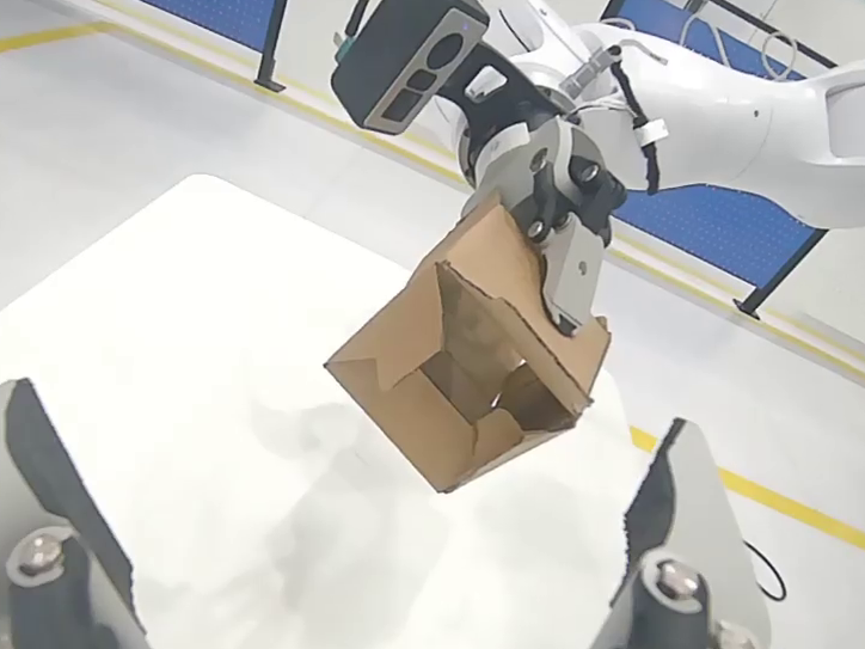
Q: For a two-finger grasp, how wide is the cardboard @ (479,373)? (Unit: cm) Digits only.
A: 9
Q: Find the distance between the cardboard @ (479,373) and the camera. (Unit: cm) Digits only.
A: 25
